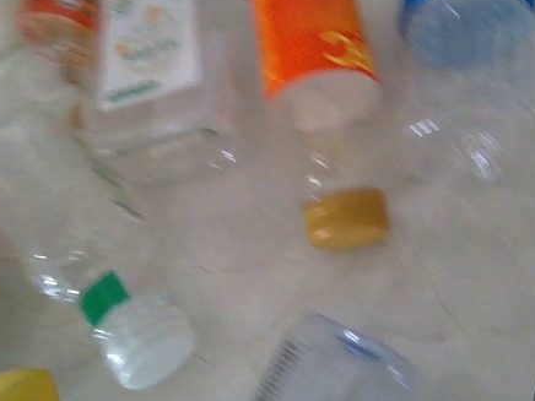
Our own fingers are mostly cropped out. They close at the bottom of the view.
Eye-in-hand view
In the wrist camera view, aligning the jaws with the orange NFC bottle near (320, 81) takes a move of 0.013 m to the right and 0.025 m up.
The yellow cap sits 0.142 m from the gripper's fingertips.
